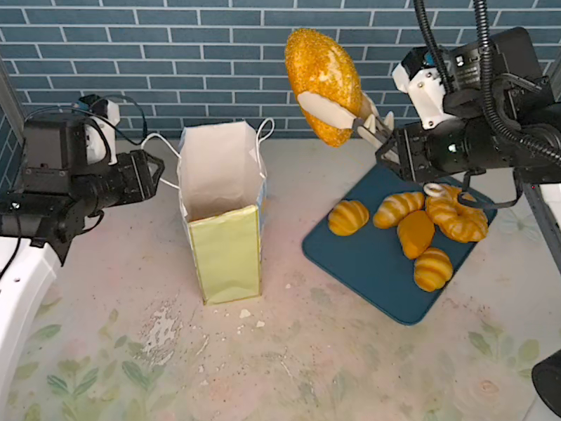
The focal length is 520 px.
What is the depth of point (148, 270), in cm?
102.3
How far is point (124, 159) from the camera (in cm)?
66.9
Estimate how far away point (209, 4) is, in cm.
101.3
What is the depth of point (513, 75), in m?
0.454
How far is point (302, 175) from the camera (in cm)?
119.1
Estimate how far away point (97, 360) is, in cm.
90.2
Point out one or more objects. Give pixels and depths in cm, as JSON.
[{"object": "round ridged bun", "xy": [347, 218], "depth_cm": 104.7}]
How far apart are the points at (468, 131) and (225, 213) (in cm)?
38.0
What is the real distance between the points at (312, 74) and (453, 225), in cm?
48.9
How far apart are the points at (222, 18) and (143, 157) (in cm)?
46.4
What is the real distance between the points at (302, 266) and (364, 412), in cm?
29.1
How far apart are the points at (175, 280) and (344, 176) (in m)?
0.455
